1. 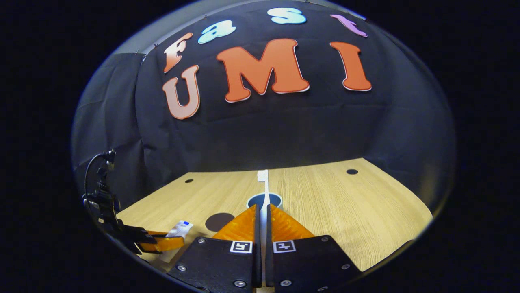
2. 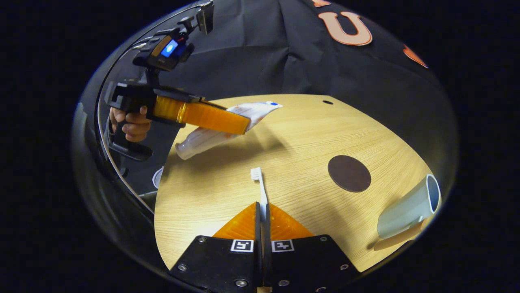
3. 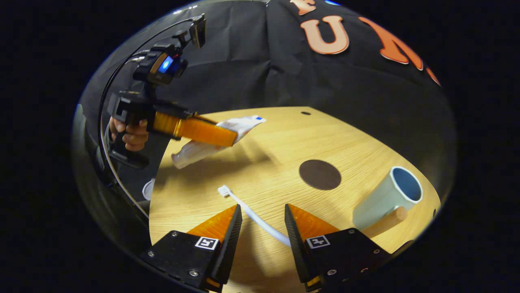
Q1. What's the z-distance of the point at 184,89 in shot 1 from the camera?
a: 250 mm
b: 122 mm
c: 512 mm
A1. c

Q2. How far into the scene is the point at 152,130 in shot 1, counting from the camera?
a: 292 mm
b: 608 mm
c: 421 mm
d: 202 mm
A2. b

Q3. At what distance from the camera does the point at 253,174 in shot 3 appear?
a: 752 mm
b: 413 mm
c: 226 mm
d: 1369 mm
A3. c

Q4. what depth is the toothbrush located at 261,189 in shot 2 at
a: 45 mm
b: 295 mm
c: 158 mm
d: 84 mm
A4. c

